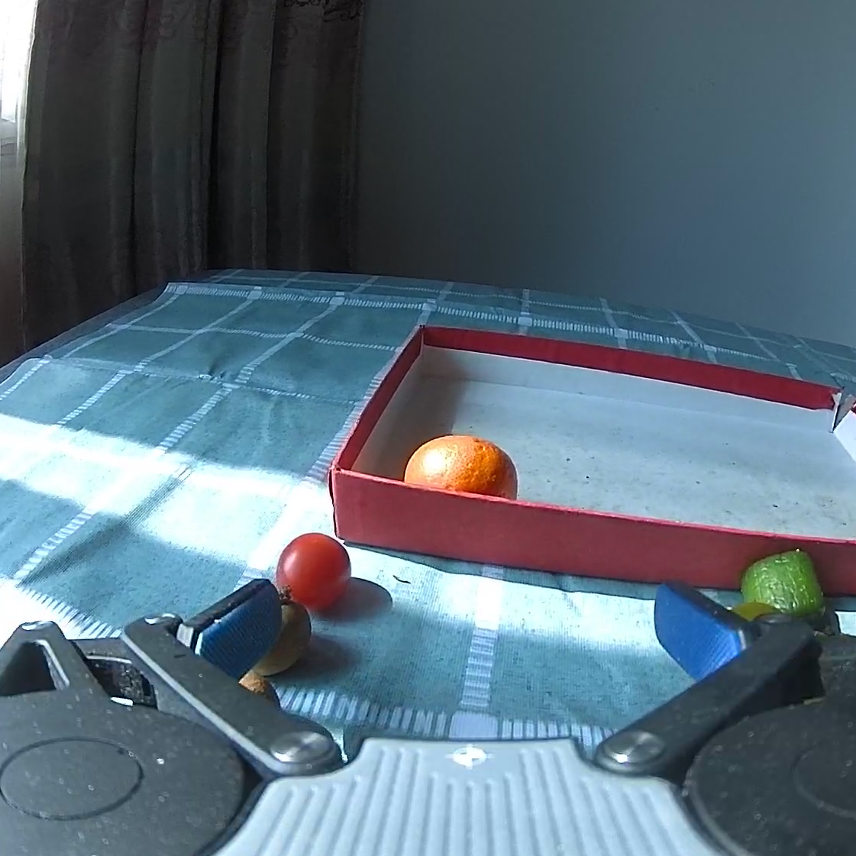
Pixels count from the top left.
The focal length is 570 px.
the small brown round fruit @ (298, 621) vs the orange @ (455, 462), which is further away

The orange.

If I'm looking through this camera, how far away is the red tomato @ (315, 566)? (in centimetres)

18.4 centimetres.

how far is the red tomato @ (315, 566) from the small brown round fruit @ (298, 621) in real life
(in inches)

1.0 inches.

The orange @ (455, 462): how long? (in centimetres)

4.0 centimetres.

